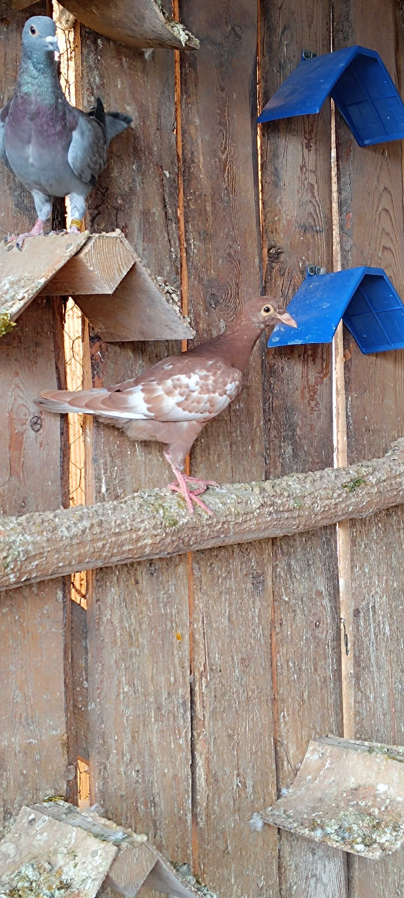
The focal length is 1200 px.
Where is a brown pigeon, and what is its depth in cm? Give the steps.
Location: (178, 391)
Opposite edges: (122, 429), (293, 320)
Span in the image = sqrt((293 - 122)^2 + (429 - 320)^2) = 203 px
Real span: about 25.0 cm
Distance = focal length * real span / span in the image = 1200 * 25.0 / 203 = 147.8 cm
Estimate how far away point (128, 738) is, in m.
1.55
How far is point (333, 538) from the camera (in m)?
1.86
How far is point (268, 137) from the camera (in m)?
1.75
